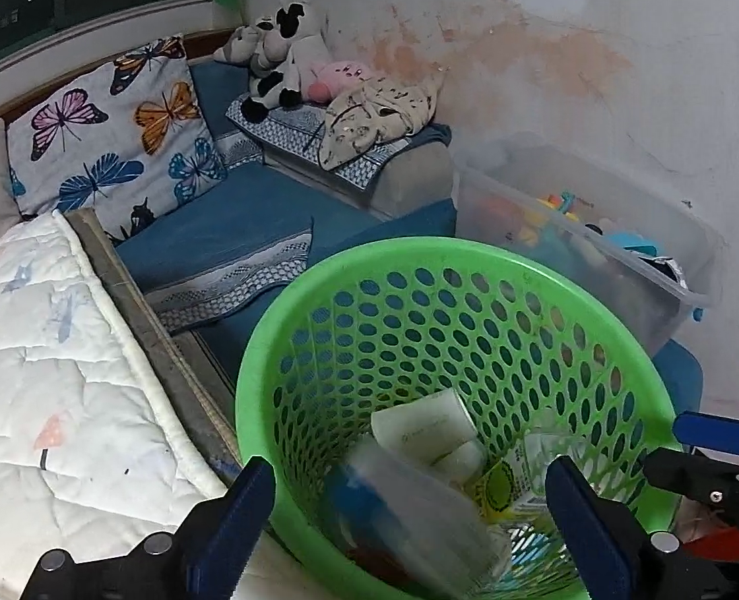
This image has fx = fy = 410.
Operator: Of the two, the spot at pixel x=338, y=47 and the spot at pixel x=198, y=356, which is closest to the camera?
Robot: The spot at pixel x=198, y=356.
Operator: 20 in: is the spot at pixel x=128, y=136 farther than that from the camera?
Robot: Yes.
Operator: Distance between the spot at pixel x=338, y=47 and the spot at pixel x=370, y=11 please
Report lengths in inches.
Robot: 6.9 in.
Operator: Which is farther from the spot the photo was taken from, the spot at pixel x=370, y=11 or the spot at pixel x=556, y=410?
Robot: The spot at pixel x=370, y=11.
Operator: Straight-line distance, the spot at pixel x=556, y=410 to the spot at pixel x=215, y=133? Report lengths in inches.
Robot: 47.1 in.
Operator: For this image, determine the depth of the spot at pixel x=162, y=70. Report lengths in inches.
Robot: 34.0 in.
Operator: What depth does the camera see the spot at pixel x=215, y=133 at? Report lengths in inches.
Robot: 44.0 in.
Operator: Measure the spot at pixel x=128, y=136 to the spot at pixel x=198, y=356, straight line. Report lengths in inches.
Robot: 26.1 in.
